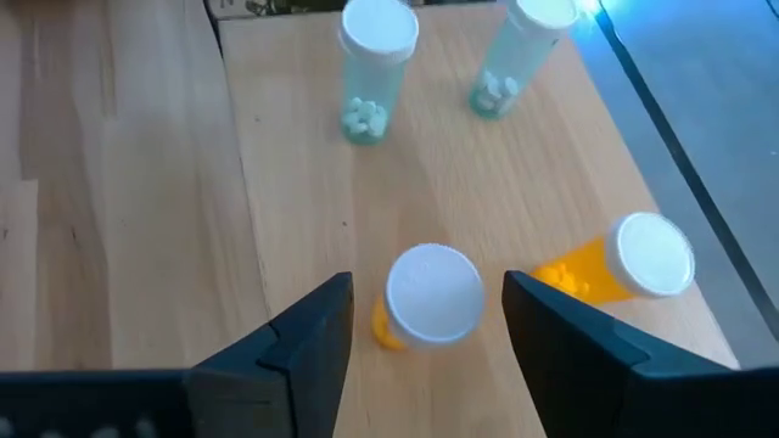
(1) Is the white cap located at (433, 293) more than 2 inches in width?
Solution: No.
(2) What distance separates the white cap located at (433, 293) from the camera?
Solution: 4 inches.
